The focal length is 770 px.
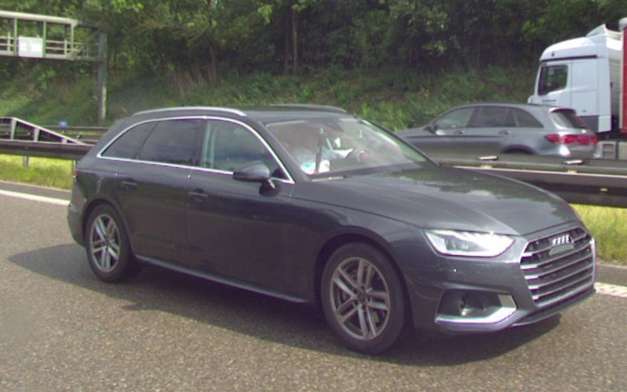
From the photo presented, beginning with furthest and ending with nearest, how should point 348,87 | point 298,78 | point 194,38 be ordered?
point 194,38
point 298,78
point 348,87

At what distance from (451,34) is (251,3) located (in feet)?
50.1

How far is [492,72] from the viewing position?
132ft

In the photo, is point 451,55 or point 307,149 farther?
point 451,55

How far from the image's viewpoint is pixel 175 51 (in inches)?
2455

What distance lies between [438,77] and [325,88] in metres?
7.98

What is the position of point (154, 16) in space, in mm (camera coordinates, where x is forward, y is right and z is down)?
(58646, -12255, -13436)

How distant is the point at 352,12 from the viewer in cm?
4843

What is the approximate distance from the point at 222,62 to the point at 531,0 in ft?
90.9

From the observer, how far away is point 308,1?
52521mm

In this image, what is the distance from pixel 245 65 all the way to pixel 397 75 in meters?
16.2

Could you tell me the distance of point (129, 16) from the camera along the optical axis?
5845 cm

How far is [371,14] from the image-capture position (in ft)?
156

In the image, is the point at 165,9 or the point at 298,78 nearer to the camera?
the point at 298,78

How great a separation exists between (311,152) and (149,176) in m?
1.67

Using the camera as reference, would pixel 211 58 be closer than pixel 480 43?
No

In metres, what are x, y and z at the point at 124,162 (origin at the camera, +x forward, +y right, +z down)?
(6.14, -1.48, -0.27)

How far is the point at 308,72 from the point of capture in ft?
165

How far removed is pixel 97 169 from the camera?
6403 mm

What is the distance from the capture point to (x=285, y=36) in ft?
177

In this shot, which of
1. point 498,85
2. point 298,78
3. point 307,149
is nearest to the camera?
point 307,149

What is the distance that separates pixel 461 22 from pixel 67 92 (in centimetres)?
3957

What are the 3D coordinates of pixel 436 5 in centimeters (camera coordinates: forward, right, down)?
(4128, 680, -1016)
